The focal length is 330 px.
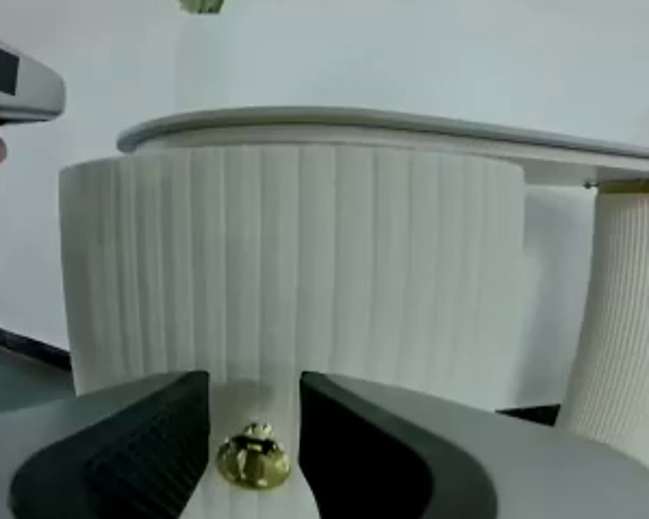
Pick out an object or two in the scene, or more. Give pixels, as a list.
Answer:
- small brass knob [255,459]

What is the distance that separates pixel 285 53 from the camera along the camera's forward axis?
2.617 ft

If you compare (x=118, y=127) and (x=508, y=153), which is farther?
(x=118, y=127)

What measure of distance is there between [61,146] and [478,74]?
135.1 centimetres

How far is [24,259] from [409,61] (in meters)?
1.488

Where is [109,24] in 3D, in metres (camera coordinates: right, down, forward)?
(-0.705, -0.797, 0.773)

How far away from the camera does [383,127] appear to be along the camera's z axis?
28.6cm

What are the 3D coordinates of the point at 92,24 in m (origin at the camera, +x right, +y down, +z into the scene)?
(-0.787, -0.820, 0.771)

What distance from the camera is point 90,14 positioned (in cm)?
76.3

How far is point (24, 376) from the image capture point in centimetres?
89.7

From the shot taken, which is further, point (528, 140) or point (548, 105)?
point (548, 105)

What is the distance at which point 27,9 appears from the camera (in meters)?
0.743

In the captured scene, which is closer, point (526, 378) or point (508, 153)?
point (508, 153)

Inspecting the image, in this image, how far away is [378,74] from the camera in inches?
31.77

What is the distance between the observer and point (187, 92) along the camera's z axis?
0.358m

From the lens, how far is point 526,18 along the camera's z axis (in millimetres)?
769

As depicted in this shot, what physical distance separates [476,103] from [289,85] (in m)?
0.514

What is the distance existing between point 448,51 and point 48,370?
1717mm
